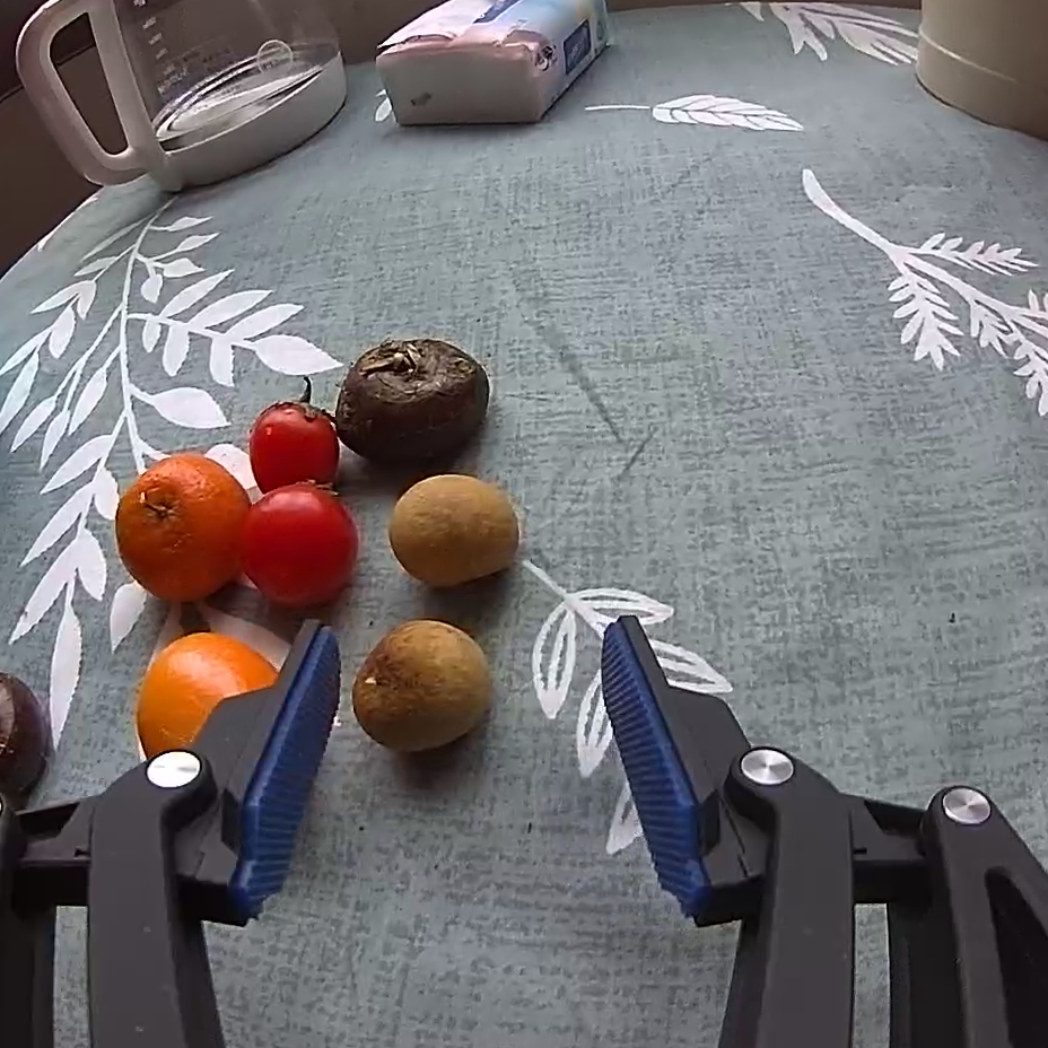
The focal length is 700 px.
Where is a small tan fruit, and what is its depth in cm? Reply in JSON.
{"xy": [422, 682], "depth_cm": 12.8}
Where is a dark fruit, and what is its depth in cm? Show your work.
Location: (410, 398)
Opposite edges: (338, 402), (488, 402)
Span in pixels = 488 - 338 = 150 px
Actual span ~ 4.1 cm
Depth = focal length * actual span / span in pixels = 700 * 4.1 / 150 = 19.1 cm
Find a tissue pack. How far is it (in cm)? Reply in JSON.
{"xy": [491, 55], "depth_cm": 30.7}
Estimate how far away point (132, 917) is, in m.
0.05
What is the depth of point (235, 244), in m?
0.31
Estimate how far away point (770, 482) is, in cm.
16.0
